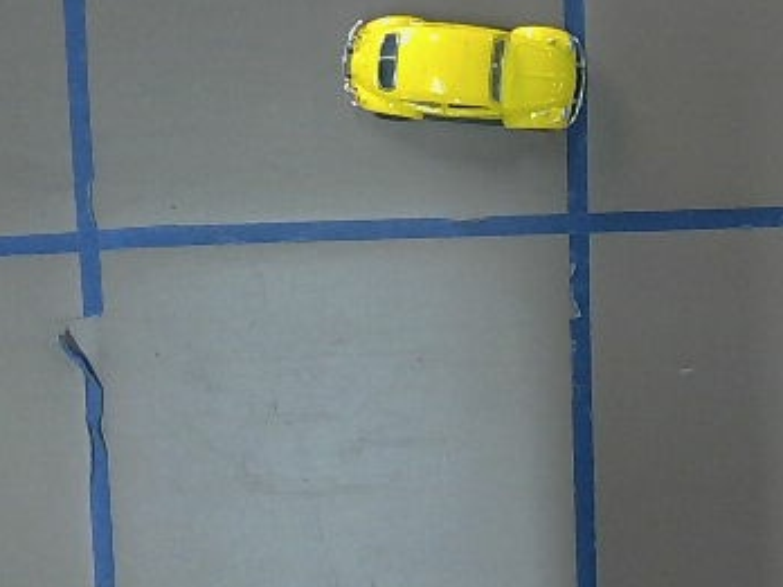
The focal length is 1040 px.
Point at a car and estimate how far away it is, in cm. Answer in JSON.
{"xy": [466, 75], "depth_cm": 46.5}
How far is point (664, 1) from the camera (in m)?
0.498
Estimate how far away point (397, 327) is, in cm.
51.1
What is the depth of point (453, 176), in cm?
50.6
